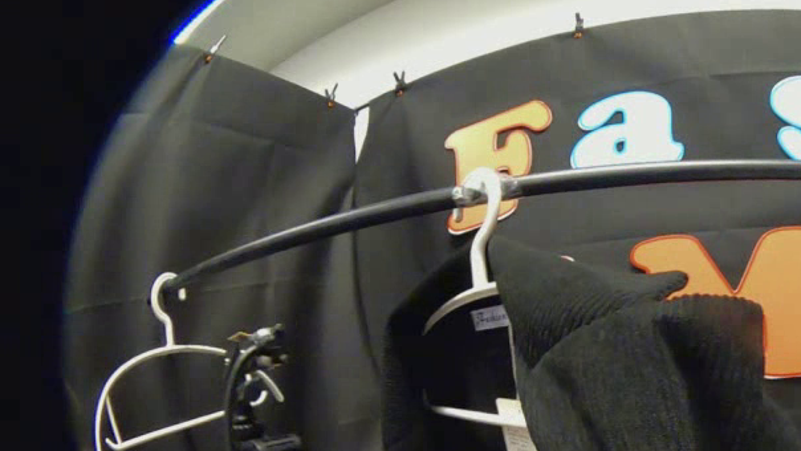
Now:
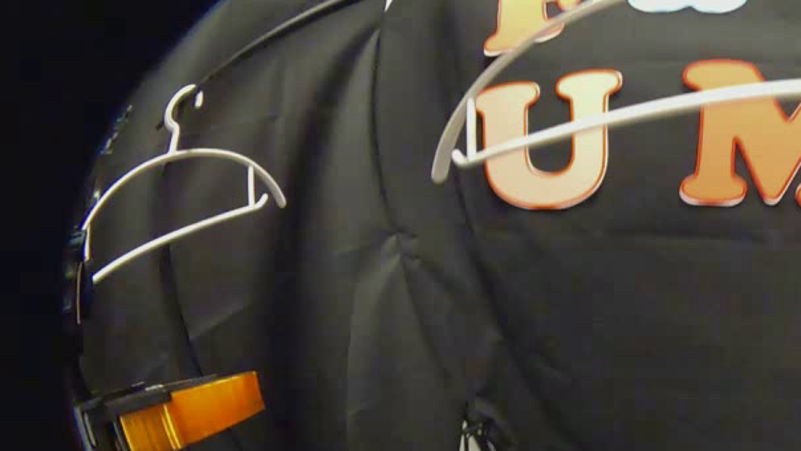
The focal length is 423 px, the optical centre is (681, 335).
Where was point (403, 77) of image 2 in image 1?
[379, 254]
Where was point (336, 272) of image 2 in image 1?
[337, 440]
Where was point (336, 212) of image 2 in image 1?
[332, 384]
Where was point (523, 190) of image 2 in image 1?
hidden
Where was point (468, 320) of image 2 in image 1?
out of view
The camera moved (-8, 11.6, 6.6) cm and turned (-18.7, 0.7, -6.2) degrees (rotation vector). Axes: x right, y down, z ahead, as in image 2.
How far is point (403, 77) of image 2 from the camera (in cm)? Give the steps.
In image 1: (379, 254)
Lens distortion: too large to triangulate
Estimated depth ≈ 65.5 cm
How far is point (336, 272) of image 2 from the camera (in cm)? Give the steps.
In image 1: (337, 440)
Lens distortion: too large to triangulate
Estimated depth ≈ 75.9 cm
